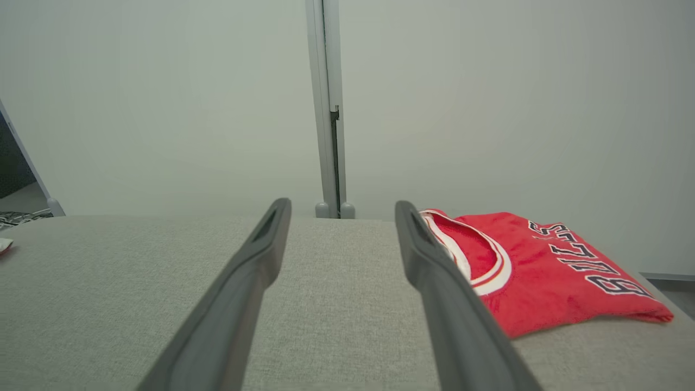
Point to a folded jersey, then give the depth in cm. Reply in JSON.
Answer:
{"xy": [532, 293], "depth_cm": 25.2}

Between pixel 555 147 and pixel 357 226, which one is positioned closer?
pixel 357 226

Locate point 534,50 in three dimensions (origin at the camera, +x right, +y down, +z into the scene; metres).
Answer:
(0.375, -0.283, 0.508)

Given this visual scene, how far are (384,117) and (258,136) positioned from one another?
316 mm

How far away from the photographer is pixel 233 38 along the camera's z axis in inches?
22.58

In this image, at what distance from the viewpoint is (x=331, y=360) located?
0.713 feet

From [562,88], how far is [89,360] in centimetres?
82.7

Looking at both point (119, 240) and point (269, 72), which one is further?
point (269, 72)

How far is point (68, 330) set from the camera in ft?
0.813

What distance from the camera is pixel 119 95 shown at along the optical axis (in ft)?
2.196

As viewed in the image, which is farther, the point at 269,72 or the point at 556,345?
the point at 269,72

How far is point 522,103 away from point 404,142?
0.852 ft

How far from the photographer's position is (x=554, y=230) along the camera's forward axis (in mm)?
363

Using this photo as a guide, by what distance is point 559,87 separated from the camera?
1.739 feet

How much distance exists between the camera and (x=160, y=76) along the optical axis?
2.076ft

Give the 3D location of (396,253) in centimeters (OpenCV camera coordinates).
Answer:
(6.6, 7.8, 34.1)

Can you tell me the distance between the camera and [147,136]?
2.334ft

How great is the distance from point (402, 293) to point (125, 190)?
3.029ft
